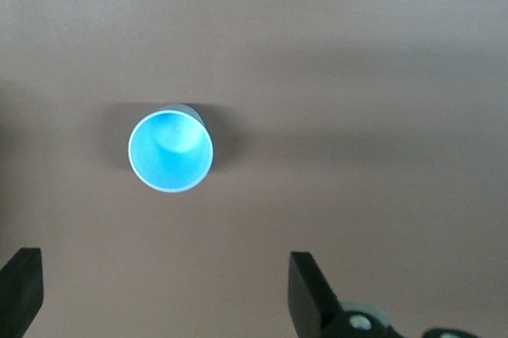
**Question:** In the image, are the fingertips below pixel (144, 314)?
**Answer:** No.

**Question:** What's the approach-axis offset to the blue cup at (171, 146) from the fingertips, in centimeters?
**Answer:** 30.1 cm.

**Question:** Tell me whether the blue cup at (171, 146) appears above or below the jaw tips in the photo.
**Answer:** Above.

